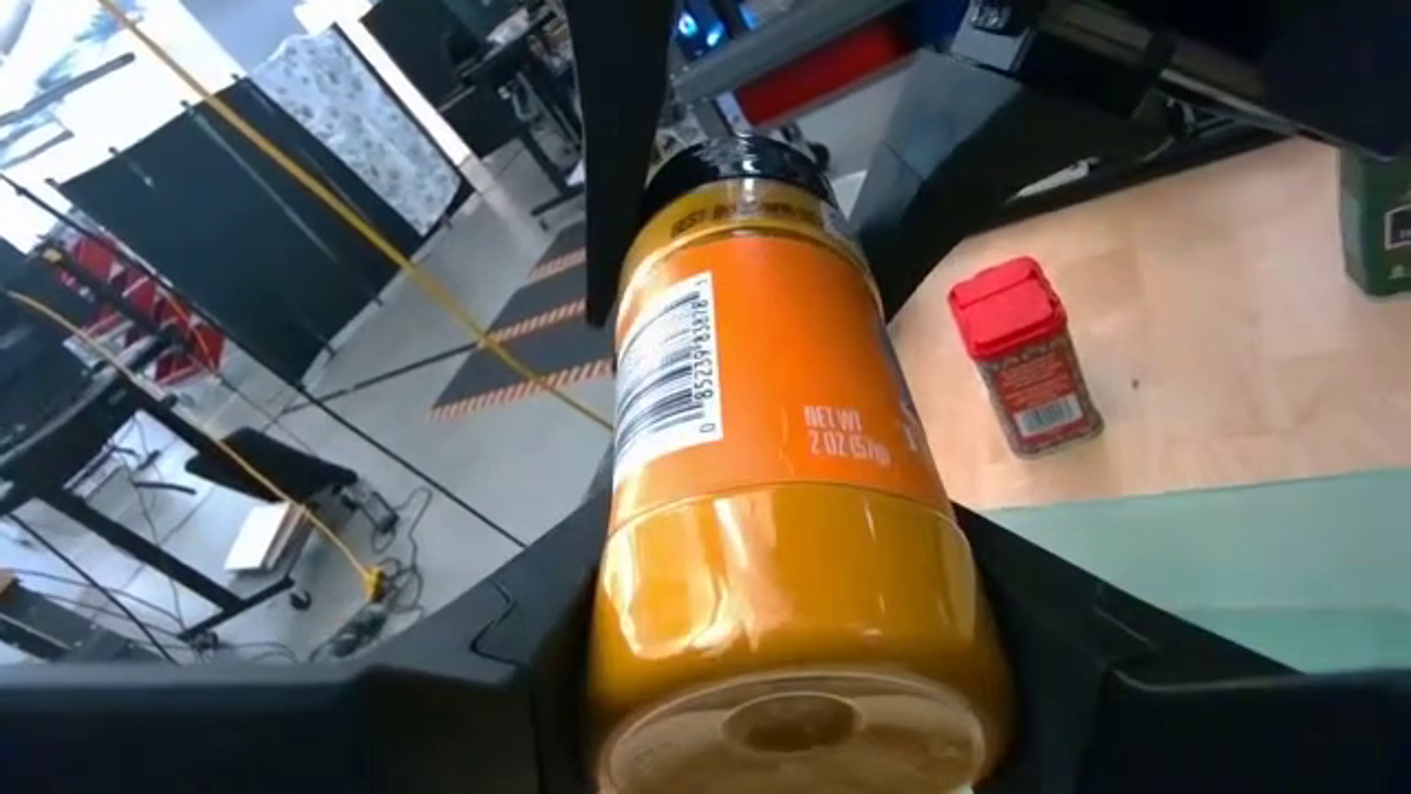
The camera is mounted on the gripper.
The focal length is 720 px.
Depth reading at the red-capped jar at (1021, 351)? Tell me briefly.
342 mm or so.
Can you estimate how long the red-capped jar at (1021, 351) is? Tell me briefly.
I'd guess 99 mm.
